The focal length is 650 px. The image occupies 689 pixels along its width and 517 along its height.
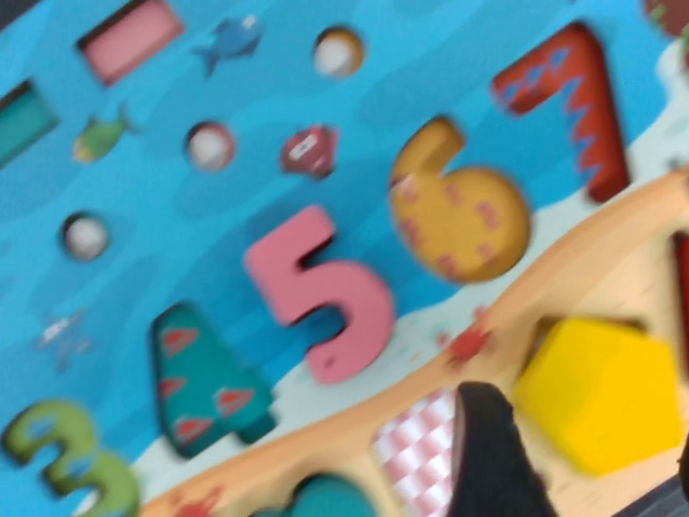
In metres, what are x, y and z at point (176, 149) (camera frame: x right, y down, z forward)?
(-0.045, -0.029, 0.178)

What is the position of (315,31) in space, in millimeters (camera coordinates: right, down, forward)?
(-8, -61, 178)

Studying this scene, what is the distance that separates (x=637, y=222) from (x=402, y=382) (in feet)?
0.242

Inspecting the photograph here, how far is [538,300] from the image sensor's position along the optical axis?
17.2 centimetres

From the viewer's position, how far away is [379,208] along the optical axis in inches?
6.89

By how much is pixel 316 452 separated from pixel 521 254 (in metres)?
0.076

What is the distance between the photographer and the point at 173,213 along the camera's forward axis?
17.8cm

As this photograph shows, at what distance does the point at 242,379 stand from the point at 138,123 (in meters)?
0.075

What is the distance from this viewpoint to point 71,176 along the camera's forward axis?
0.589ft

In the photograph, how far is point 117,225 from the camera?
0.179 meters

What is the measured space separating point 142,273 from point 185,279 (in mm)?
12

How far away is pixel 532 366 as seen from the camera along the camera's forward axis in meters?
0.168

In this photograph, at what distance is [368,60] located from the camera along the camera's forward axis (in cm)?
17.7

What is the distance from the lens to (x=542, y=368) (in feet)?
0.543

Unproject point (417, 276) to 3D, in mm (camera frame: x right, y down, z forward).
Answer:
(19, 5, 174)

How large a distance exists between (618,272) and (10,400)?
0.165m

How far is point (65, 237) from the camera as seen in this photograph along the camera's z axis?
0.179 metres

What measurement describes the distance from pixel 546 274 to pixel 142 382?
112 mm
